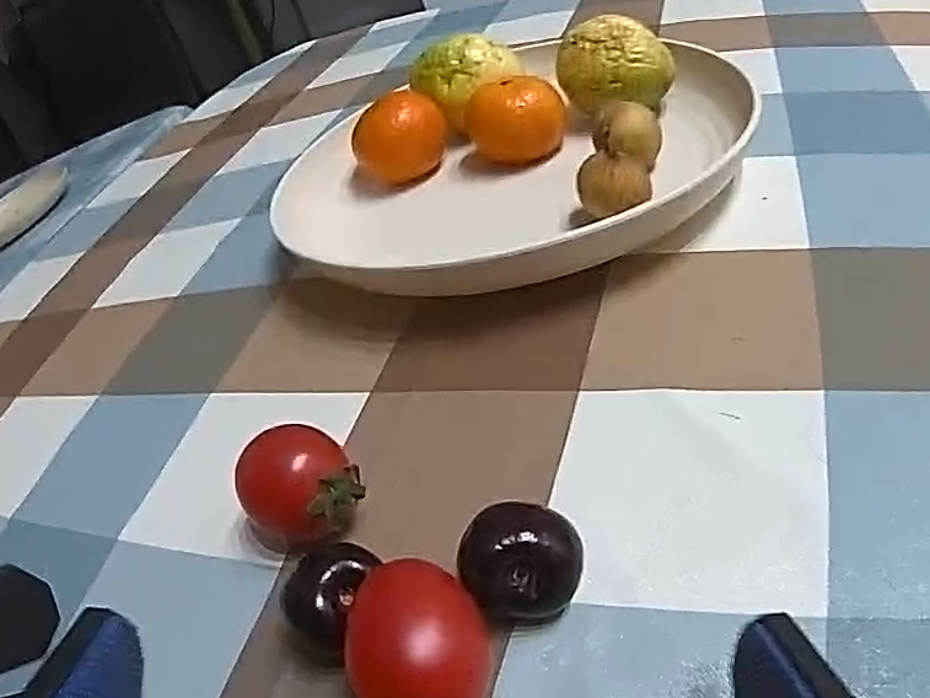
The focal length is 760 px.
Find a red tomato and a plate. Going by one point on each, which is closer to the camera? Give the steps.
Red tomato: at (301, 490), depth ≈ 17.6 cm
Plate: at (35, 197), depth ≈ 88.3 cm
Comparison: 17.6 < 88.3
Closer to the camera: red tomato
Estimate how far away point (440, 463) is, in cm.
20.0
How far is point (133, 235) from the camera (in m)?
0.413
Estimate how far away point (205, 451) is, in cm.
23.7
